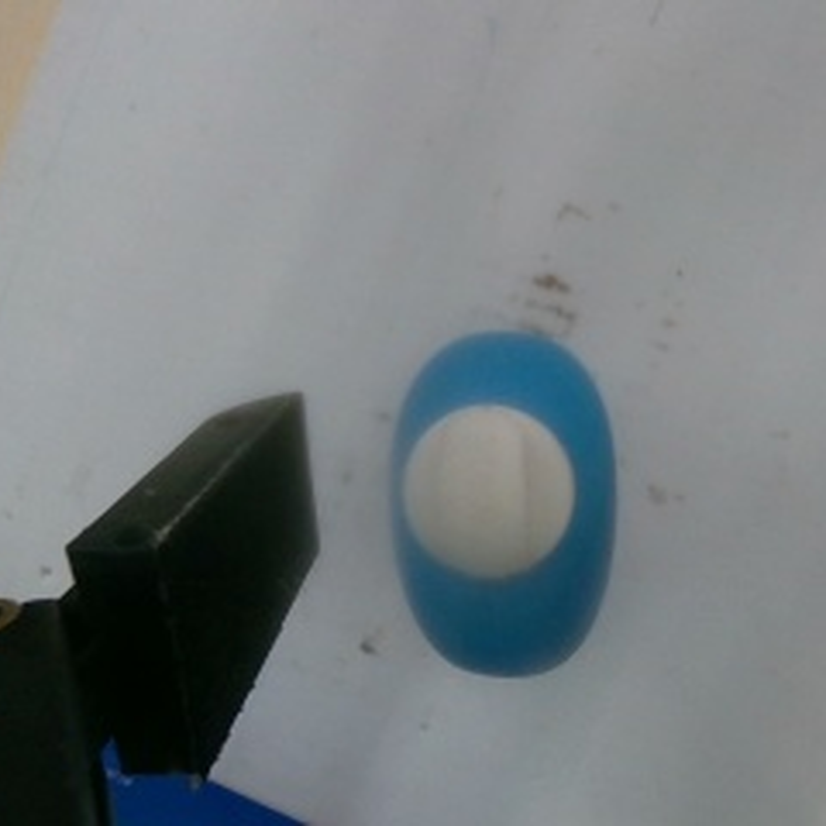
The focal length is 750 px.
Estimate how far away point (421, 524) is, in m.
0.141
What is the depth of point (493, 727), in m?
0.325
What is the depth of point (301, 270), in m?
0.336
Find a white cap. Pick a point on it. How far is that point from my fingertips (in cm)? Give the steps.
Where the fingertips would meet: pixel (584, 456), depth ≈ 11.2 cm
White cap: pixel (490, 493), depth ≈ 13.4 cm
Forward = object depth - fingertip depth = 13.4 - 11.2 = 2.2 cm
Right of the fingertips ≈ -1.5 cm
Down from the fingertips ≈ 0.8 cm
Distance = √(forward² + right² + down²) = √(2.2² + (-1.5)² + 0.8²) = 2.8 cm
